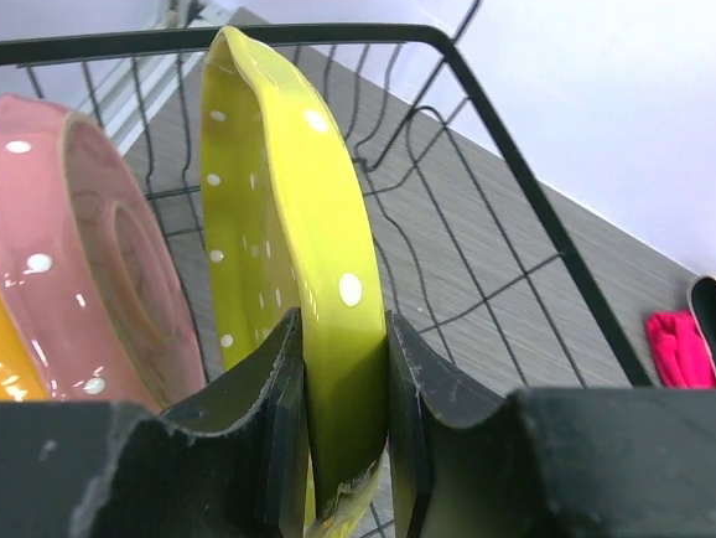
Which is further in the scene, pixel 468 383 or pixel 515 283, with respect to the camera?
pixel 515 283

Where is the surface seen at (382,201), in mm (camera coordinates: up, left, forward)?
(65, -23, 467)

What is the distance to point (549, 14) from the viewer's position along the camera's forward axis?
0.41m

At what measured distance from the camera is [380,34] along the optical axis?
1.112 ft

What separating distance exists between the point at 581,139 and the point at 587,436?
0.54 meters

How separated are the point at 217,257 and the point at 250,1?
365 mm

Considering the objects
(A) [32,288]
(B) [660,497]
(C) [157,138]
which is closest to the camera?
(B) [660,497]

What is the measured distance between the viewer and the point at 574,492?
31mm

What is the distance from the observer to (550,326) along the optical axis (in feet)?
1.60

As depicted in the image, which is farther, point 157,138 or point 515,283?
point 515,283

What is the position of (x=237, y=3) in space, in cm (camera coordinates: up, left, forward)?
(27.1, 12.3, 49.0)

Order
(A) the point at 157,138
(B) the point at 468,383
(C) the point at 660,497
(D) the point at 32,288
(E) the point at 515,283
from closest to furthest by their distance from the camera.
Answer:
(C) the point at 660,497 → (B) the point at 468,383 → (D) the point at 32,288 → (A) the point at 157,138 → (E) the point at 515,283

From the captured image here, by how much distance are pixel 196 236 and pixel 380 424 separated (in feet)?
0.99

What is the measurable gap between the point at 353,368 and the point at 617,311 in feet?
1.68

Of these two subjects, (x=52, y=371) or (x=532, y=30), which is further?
(x=532, y=30)

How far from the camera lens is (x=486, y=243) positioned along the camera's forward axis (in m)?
0.50

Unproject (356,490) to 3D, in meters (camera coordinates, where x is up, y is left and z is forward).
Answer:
(-0.054, 0.000, 0.118)

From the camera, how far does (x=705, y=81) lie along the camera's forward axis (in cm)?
41.6

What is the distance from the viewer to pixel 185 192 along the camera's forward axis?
1.279ft

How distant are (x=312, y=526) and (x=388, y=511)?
25.5 cm

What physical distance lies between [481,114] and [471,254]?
17.4cm

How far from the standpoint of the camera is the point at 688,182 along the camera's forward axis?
506 millimetres

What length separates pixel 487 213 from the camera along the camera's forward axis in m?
0.52
